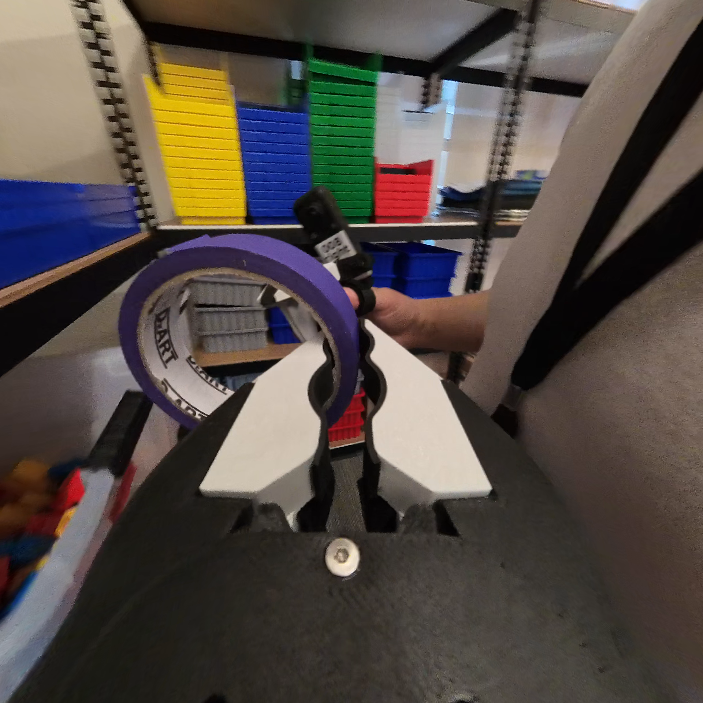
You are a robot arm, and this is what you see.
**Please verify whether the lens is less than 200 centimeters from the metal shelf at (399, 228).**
yes

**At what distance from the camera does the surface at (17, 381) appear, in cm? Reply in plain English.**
The distance between the camera and the surface at (17, 381) comes out to 45.4 centimeters.

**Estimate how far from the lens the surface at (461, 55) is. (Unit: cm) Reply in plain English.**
Relative to the camera, the surface at (461, 55) sits at a depth of 119.8 centimeters.

